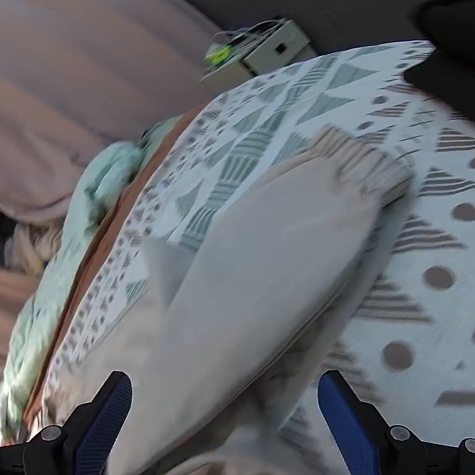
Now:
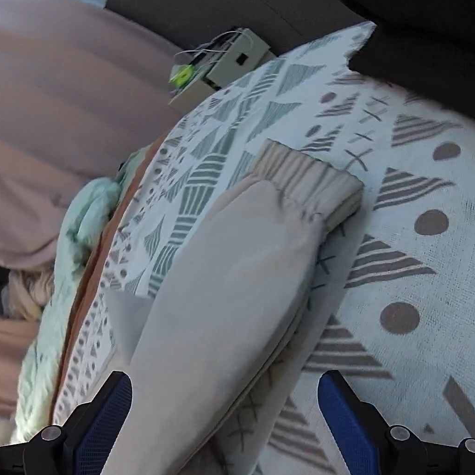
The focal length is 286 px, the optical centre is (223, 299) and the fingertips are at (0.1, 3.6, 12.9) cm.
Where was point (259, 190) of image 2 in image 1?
[316, 165]
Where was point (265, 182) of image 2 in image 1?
[323, 159]
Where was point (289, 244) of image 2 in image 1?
[349, 211]
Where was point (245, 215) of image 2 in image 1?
[300, 185]
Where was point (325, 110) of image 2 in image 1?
[377, 110]
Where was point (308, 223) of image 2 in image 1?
[368, 195]
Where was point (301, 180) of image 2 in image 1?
[360, 162]
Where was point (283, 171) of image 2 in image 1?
[342, 152]
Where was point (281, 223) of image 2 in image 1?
[338, 195]
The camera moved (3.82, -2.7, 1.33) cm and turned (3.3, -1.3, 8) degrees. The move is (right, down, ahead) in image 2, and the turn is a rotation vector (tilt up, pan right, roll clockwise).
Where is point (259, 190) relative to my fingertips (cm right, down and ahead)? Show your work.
Same point in image 1: (316, 165)
Lens distortion: too large to triangulate
Depth by eye ≈ 17.1 cm
Right of the camera ≈ 2.3 cm
Down from the camera ≈ -6.9 cm
Offset = (right, down, depth) − fingertips = (2.3, -6.9, 17.1) − (0.1, 3.6, 12.9) = (2.2, -10.5, 4.2) cm
Would closing now pinch that exact spot? no
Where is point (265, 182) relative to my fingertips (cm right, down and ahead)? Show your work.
Same point in image 1: (323, 159)
Lens distortion: too large to triangulate
Depth by eye ≈ 17.2 cm
Right of the camera ≈ 2.7 cm
Down from the camera ≈ -7.6 cm
Offset = (right, down, depth) − fingertips = (2.7, -7.6, 17.2) − (0.1, 3.6, 12.9) = (2.6, -11.2, 4.3) cm
Would closing now pinch that exact spot? no
